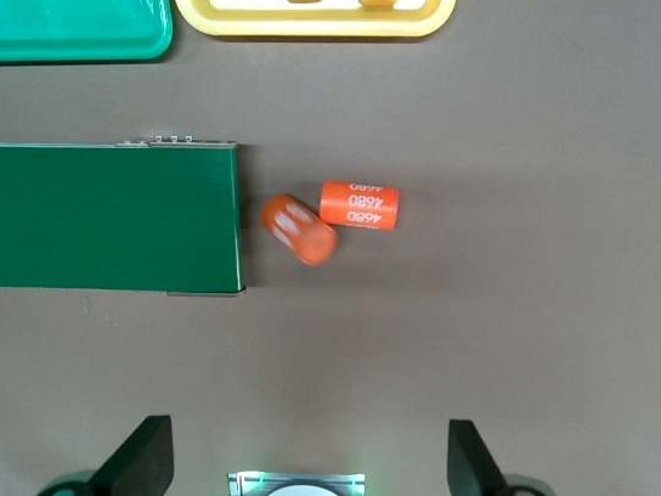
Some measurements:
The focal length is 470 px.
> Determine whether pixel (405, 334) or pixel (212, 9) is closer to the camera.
pixel (212, 9)
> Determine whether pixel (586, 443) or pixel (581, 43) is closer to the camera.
pixel (581, 43)
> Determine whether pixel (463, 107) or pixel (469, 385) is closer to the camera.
pixel (463, 107)
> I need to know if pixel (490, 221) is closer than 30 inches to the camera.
yes
